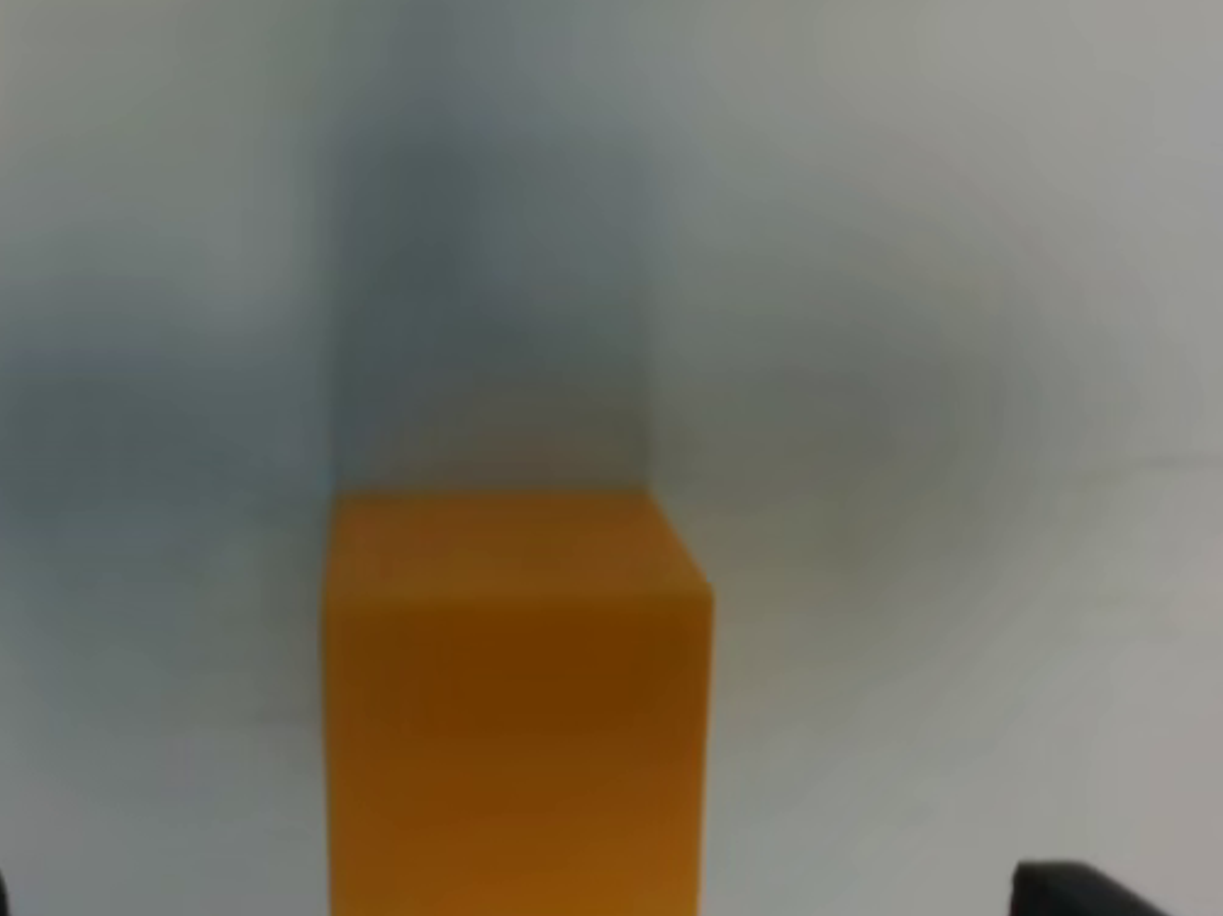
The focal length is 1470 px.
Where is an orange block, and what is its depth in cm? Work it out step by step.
Position in the image: (517, 639)
Edge pixels: (327, 720), (705, 714)
Size in the image = √((705 − 327)² + (720 − 714)²) = 378 px
Physical size ≈ 4.0 cm
Depth = focal length × physical size ÷ size in the image = 1470 × 4.0 ÷ 378 = 15.6 cm
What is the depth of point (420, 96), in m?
0.17
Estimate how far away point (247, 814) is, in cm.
19.7
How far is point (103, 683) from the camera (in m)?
0.19
